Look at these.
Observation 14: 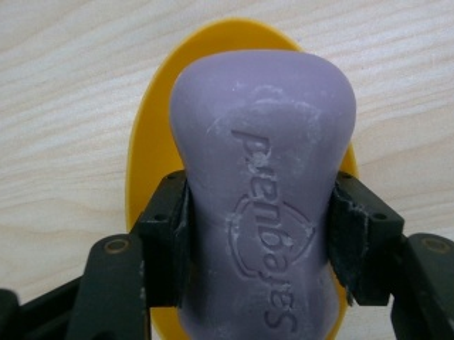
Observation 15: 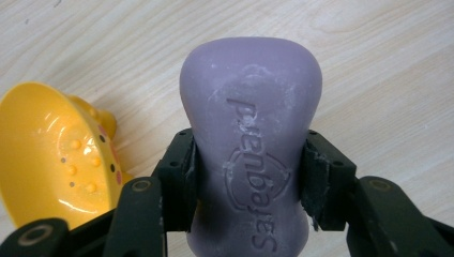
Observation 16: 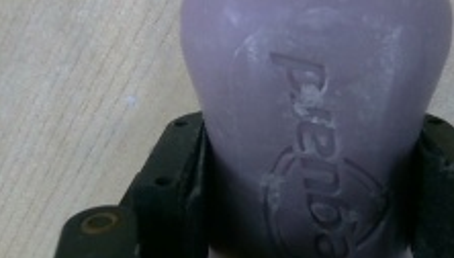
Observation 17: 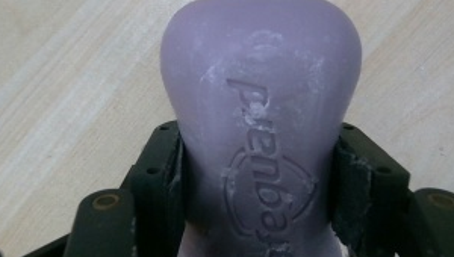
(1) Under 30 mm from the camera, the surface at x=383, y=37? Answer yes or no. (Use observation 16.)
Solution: no
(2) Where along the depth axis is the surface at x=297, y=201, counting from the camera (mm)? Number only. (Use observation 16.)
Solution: 68
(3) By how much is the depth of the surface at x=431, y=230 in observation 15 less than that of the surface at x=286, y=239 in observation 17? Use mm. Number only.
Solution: 23
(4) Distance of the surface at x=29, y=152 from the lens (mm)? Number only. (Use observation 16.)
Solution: 114
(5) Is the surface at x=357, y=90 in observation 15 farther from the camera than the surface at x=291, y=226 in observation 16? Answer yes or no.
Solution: yes
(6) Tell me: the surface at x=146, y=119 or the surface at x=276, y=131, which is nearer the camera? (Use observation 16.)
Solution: surface at x=276, y=131
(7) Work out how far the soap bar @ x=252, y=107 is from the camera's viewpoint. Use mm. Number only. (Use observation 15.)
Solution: 63
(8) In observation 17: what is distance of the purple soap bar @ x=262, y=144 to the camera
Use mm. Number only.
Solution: 66
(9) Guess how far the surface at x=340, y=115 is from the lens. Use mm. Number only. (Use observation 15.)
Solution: 195
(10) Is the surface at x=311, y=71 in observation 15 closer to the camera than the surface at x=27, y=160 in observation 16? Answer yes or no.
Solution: yes
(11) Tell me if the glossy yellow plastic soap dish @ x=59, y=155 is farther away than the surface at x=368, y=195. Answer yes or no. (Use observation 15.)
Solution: yes
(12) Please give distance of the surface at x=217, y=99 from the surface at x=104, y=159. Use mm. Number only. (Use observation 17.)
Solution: 117
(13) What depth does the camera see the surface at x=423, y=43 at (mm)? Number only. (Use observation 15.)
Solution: 191
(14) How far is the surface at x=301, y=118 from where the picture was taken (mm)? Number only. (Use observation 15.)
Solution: 67
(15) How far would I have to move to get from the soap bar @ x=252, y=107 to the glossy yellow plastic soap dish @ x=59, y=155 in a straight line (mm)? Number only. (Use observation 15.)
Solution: 184
